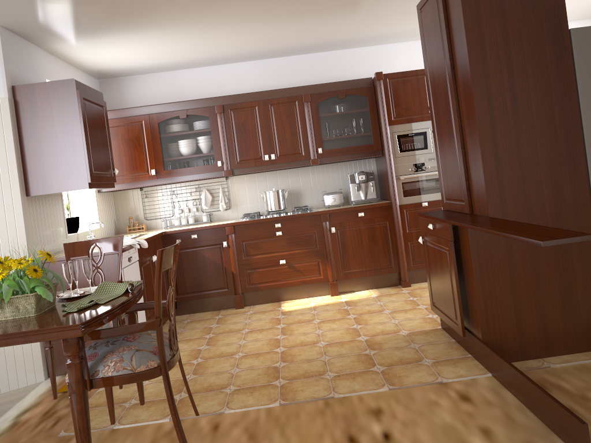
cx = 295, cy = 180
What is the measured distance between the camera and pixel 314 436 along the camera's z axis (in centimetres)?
225

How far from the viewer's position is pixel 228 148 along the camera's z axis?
495 cm

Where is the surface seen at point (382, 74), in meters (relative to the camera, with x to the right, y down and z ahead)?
(0.82, -0.99, 4.77)

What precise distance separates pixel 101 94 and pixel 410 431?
3.30 m

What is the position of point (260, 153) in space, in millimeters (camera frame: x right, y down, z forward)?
(-344, -262, 4942)

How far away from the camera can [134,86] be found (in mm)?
5377

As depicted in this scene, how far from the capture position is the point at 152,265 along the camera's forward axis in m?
4.36

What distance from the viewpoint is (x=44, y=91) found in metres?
3.56

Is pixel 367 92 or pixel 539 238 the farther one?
pixel 367 92

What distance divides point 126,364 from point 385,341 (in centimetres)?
196

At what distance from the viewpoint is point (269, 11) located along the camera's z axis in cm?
393

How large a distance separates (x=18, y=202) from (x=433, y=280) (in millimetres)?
2829

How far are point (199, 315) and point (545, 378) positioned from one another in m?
3.06

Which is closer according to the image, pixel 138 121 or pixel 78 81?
pixel 78 81

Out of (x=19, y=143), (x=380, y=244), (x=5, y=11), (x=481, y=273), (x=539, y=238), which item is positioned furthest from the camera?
(x=380, y=244)

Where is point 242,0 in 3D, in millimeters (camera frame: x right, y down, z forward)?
(-380, -1280, 3629)

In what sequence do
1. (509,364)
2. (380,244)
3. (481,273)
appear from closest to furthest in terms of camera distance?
(509,364) → (481,273) → (380,244)

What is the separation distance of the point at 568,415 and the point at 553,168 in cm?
133

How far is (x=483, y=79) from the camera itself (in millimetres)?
2751

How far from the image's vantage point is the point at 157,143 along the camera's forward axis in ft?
16.1

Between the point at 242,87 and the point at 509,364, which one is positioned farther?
the point at 242,87

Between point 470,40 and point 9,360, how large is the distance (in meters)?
3.49

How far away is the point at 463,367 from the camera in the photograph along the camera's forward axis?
2.77m
